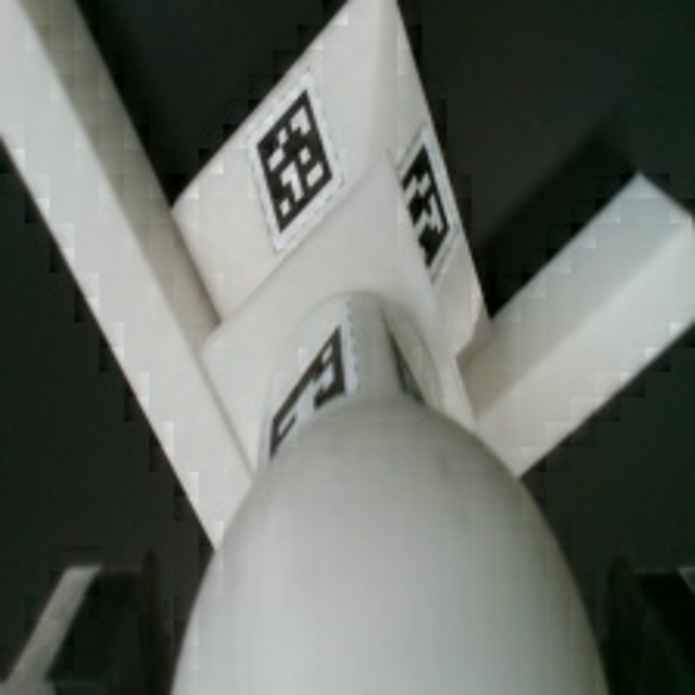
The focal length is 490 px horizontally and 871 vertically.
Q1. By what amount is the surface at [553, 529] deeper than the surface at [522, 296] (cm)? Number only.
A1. 3.3

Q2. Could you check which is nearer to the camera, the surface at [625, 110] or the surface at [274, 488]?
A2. surface at [274, 488]

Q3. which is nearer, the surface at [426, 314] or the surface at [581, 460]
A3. surface at [426, 314]

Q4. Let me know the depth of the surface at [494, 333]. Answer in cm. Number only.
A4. 18.7

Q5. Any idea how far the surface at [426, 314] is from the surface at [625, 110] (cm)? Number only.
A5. 10.7

